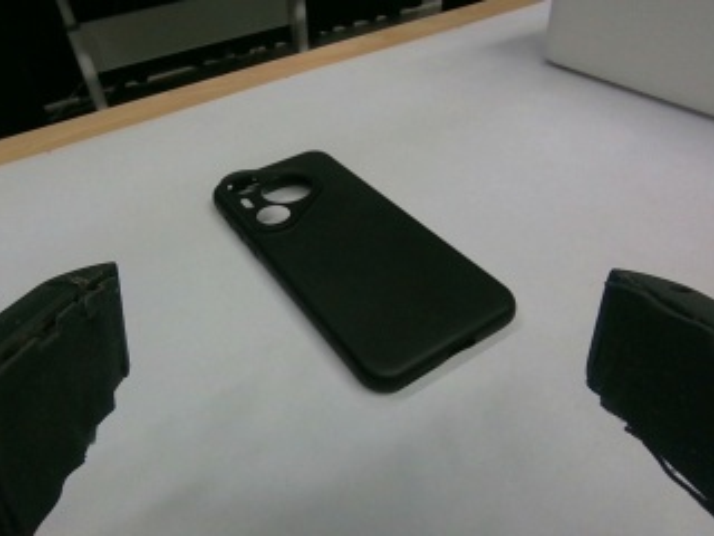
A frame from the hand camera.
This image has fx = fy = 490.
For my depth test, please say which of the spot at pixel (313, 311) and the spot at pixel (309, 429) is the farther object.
Farther: the spot at pixel (313, 311)

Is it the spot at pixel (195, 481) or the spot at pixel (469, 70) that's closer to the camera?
Going with the spot at pixel (195, 481).

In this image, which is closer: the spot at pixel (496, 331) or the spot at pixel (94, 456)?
The nearer one is the spot at pixel (94, 456).

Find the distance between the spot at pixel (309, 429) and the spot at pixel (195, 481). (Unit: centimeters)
Estimated: 4.3 centimetres.

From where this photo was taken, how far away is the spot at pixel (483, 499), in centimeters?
I'd say 15.8 centimetres.

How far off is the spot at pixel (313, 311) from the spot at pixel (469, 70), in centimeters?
They're about 30.2 centimetres apart.

